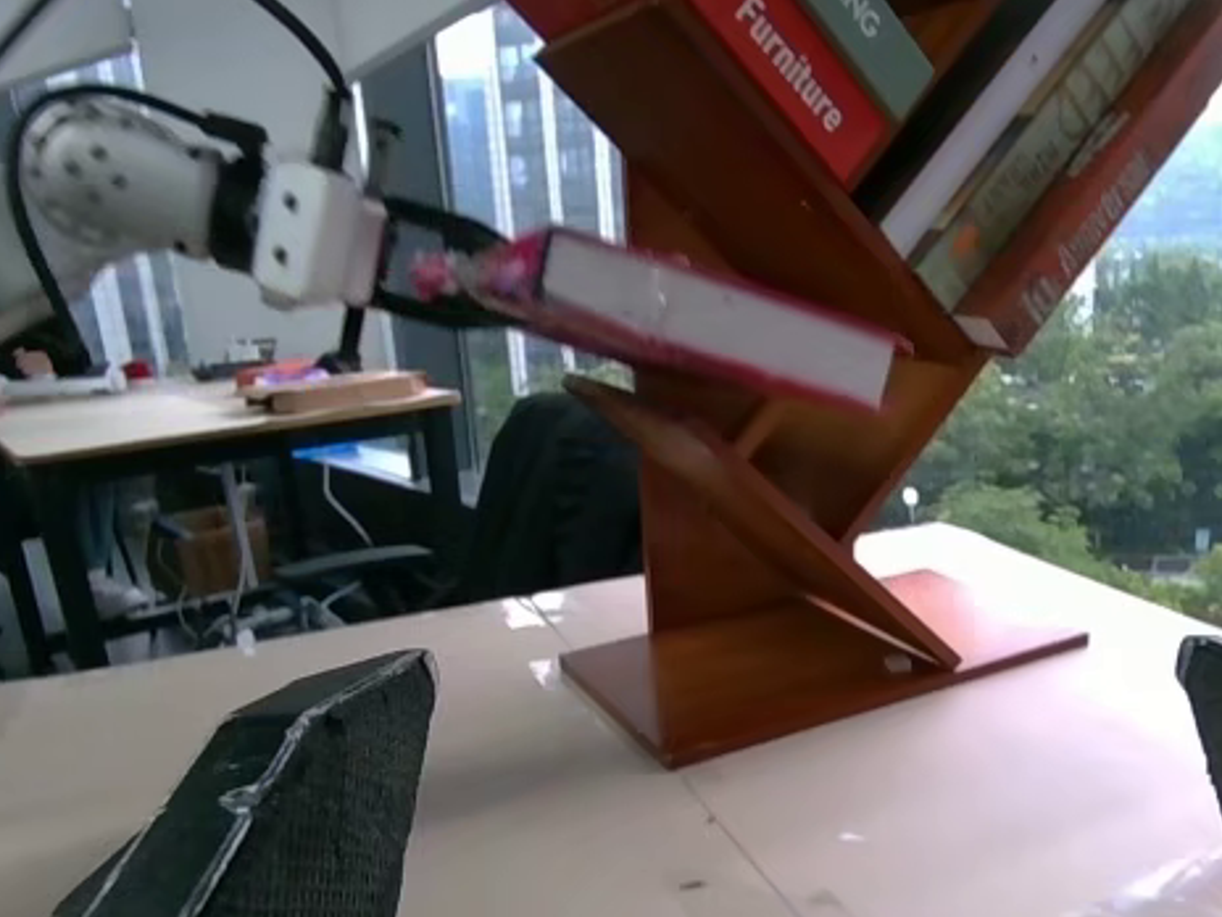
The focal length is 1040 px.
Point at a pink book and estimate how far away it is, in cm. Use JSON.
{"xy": [630, 306], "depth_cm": 39.2}
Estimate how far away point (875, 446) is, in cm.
57.8
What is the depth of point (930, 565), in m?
0.759
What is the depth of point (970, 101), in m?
0.494
